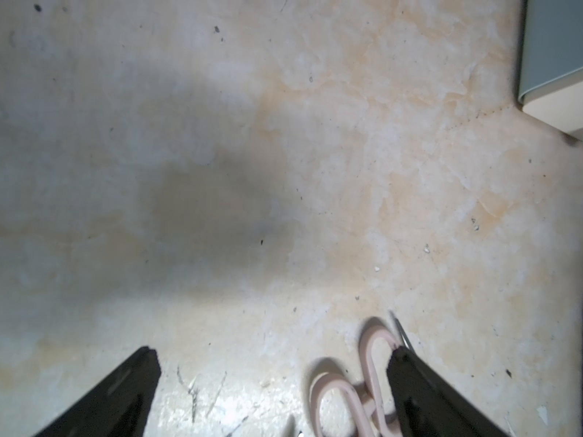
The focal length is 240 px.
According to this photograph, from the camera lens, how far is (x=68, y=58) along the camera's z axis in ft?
0.374

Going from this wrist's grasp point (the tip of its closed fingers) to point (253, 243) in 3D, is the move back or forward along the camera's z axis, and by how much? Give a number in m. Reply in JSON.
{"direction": "forward", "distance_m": 0.047}

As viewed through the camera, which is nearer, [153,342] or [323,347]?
[153,342]

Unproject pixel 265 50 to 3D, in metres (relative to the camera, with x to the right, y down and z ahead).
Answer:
(-0.016, -0.095, 0.147)

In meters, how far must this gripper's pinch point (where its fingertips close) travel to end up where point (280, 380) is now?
0.064

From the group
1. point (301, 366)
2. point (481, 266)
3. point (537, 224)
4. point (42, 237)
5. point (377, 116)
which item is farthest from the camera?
point (537, 224)

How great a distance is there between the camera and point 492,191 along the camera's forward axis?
21.1cm

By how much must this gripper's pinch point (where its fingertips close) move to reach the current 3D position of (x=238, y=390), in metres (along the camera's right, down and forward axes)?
(-0.026, 0.041, 0.041)

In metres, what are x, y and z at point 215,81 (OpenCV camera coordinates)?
(-0.043, -0.073, 0.137)

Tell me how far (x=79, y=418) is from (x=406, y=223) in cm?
18.7

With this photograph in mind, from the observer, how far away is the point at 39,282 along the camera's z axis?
0.108 m

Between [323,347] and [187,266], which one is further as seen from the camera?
[323,347]

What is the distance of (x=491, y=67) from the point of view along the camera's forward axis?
0.214 meters

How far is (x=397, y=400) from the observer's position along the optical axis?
0.091 metres

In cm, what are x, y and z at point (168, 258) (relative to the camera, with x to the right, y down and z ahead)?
(-6.5, 2.0, 12.6)

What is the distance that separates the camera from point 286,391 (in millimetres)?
146

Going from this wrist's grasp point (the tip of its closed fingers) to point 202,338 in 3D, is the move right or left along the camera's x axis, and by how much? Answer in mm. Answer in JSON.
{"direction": "left", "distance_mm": 44}

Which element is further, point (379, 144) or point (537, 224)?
point (537, 224)

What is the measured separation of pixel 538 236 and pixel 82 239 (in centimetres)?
34.2

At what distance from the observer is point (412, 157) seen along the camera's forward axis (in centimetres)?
18.3

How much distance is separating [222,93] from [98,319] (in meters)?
0.128

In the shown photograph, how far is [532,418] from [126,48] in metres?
0.393

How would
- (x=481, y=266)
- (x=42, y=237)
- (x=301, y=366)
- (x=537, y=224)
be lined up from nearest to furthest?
(x=42, y=237) → (x=301, y=366) → (x=481, y=266) → (x=537, y=224)

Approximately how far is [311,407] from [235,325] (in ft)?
0.225

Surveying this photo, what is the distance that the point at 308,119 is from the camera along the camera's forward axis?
15.6 centimetres

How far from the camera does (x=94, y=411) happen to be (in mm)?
61

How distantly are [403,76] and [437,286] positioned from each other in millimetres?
147
